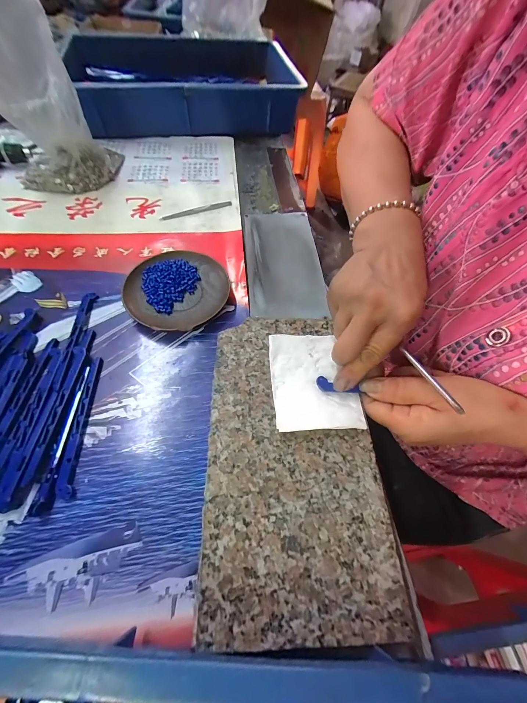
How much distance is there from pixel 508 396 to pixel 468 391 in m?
0.025

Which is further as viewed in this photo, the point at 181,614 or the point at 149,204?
the point at 149,204

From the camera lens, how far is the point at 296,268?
0.355 m

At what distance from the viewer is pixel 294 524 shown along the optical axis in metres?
0.193

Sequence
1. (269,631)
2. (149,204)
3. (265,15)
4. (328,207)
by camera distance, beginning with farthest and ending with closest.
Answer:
(328,207) → (265,15) → (149,204) → (269,631)

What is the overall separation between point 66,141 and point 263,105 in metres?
0.333

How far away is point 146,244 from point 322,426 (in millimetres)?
322

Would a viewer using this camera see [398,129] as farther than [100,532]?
Yes

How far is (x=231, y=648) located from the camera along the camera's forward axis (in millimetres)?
159

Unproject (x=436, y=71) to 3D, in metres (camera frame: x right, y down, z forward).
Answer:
(0.139, -0.225, 0.221)

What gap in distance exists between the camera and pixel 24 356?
0.859 feet

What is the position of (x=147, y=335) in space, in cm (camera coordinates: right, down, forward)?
(-12.4, -1.8, 29.4)

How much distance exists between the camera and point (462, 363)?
23.1cm

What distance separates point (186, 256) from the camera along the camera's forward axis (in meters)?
0.336

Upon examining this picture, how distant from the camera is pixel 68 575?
0.190 meters

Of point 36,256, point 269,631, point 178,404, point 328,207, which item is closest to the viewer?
point 269,631

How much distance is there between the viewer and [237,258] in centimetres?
35.6

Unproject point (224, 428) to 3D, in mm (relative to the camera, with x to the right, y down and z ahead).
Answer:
(-32, 63, 224)

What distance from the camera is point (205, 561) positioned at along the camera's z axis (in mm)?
179

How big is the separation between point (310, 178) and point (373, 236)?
1602 millimetres

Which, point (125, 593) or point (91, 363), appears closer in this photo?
point (125, 593)

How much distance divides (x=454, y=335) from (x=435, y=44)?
0.228m

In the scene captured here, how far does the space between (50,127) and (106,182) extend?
83mm
